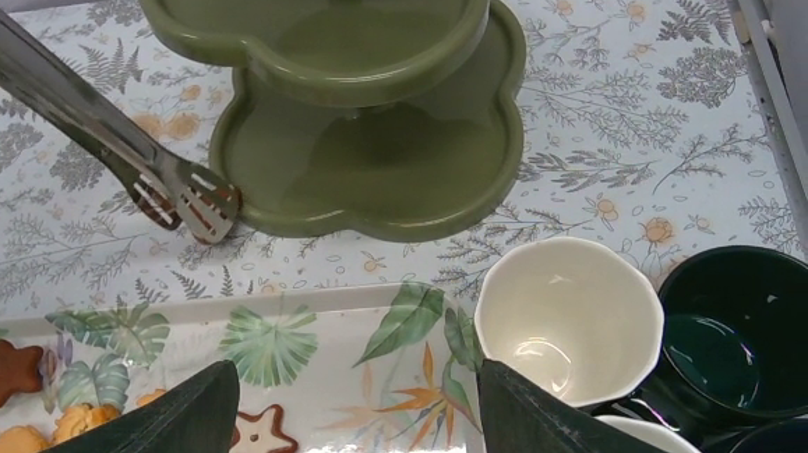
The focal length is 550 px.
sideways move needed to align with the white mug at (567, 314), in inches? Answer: Right by 4.2 in
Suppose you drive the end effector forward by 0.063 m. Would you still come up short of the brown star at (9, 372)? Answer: Yes
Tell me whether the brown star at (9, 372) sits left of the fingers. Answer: Yes
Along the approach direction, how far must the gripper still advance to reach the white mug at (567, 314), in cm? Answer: 9.5 cm
